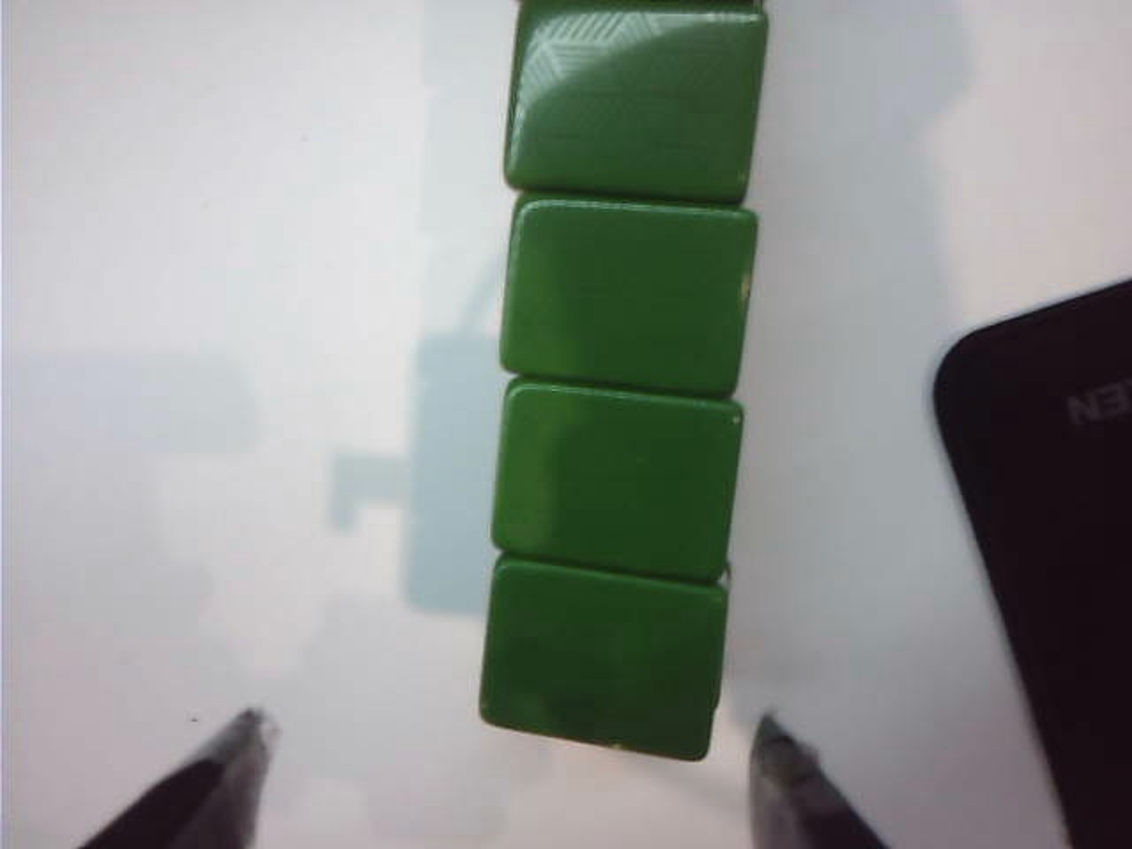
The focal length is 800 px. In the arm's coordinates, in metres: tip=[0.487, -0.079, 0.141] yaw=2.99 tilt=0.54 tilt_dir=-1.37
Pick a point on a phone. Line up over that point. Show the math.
Phone: pixel (1035, 388)
Where the gripper would land: (587, 634)
Offset right in the image ≈ 0.087 m
Offset up in the image ≈ 0.049 m
Image right, in the arm's axes = (cos(yaw), sin(yaw)) = (cos(2.99), sin(2.99)) = (-0.989, 0.151)
Image up, in the arm's axes = (-sin(yaw), cos(yaw)) = (-0.151, -0.989)
Move = offset right · image right + offset up · image up = 0.087 · (-0.989, 0.151) + 0.049 · (-0.151, -0.989) = (-0.093, -0.035) m
Goal = tip + move = (0.487, -0.079) + (-0.093, -0.035) = (0.394, -0.114) m
Length of the move = √((-0.093)² + (-0.035)²) = 0.099 m
Already lined up (within 0.02 m)? 0.099 ≥ 0.02, so no
